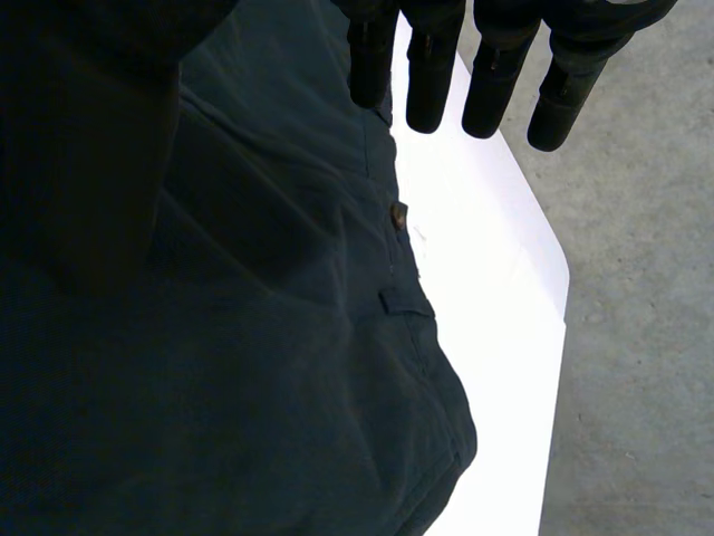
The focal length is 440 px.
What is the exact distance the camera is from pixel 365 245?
0.254 m

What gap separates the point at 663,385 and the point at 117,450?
86.0 centimetres

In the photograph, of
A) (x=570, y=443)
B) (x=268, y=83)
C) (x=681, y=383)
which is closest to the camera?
(x=268, y=83)

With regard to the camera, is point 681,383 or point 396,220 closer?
point 396,220

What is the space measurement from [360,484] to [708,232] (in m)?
0.666

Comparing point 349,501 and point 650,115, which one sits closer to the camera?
point 349,501

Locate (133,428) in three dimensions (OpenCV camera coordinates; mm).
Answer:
(-55, 41, 109)

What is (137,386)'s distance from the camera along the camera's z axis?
11.1cm

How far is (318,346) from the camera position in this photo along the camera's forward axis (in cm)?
15.9

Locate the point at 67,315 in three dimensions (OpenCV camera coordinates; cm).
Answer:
(-6.7, 1.2, 10.2)

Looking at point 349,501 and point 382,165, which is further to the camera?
point 382,165

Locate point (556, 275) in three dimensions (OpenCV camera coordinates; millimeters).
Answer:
(285, 15, 616)

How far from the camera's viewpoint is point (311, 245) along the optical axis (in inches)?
7.00

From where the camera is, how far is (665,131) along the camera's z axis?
0.569 m

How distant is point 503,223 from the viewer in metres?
0.516

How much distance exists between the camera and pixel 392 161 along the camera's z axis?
34.0cm

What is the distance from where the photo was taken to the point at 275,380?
138 mm

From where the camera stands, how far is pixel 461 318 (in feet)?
1.183

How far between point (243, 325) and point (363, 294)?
4.49 inches

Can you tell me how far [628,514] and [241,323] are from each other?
42.17 inches

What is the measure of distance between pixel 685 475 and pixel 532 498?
2.146 feet

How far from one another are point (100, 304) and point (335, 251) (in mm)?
101

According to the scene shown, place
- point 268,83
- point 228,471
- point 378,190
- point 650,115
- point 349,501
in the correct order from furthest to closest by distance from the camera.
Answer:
point 650,115
point 378,190
point 268,83
point 349,501
point 228,471
